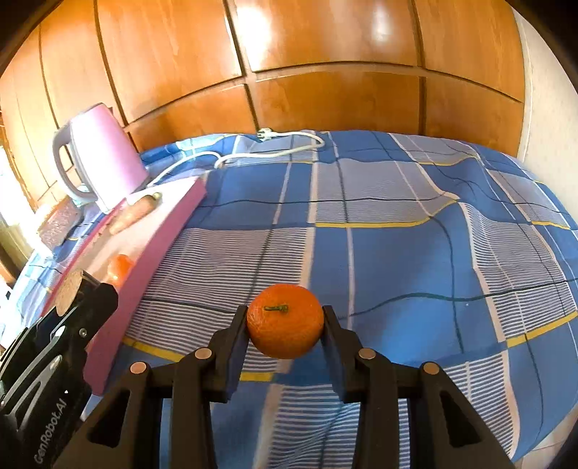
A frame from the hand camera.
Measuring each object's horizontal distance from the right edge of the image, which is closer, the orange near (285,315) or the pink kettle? the orange
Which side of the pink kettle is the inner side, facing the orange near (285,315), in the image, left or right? right
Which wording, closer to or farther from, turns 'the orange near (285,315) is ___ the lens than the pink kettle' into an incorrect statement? farther from
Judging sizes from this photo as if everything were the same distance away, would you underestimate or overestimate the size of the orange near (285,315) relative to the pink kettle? overestimate
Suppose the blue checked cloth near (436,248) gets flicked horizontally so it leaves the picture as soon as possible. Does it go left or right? right
